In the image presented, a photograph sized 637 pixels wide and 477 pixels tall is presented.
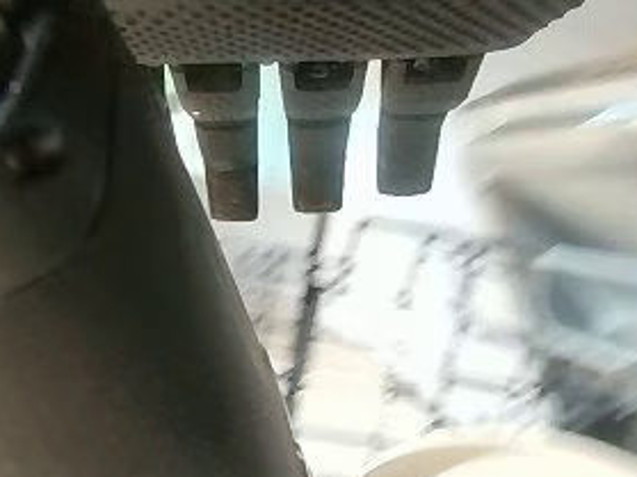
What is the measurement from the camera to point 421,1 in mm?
69

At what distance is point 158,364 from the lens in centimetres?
5.9

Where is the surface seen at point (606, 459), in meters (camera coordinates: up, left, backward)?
(-0.093, -0.120, -0.293)

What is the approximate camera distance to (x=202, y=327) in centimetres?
6.3

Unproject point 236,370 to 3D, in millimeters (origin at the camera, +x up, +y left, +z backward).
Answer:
(-13, 8, -68)

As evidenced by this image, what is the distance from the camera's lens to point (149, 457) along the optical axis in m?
0.062

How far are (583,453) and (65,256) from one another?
0.959ft

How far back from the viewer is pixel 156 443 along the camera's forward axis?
62mm

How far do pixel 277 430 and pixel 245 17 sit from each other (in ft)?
0.143

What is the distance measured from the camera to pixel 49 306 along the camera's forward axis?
0.052m

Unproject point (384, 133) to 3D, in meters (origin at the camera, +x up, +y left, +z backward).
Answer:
(0.021, -0.013, -0.149)

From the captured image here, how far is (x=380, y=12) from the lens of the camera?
7.1 centimetres

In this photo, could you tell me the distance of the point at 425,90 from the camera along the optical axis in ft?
0.418

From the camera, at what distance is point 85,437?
5.8 cm

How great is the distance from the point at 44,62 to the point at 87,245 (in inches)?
0.52
